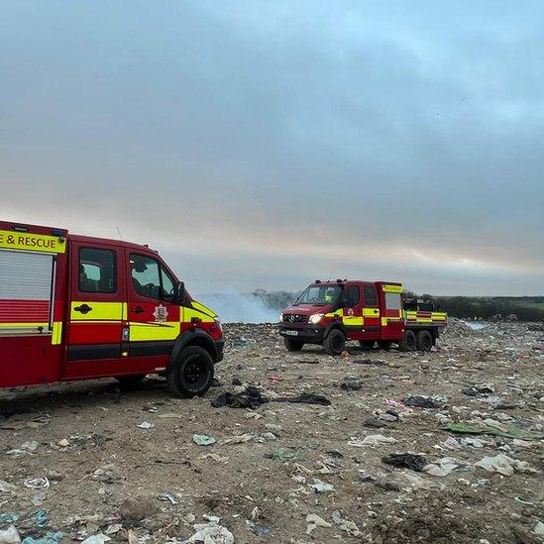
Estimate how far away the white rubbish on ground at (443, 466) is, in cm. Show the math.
Edges: (424, 472), (456, 460)
Physical span ≈ 31.5 cm
Apparent span = √((456 - 424)² + (472 - 460)²) = 34 px
Focal length ≈ 460 px
Distance from the camera = focal length × physical span / apparent span = 460 × 31.5 / 34 = 426.2 cm
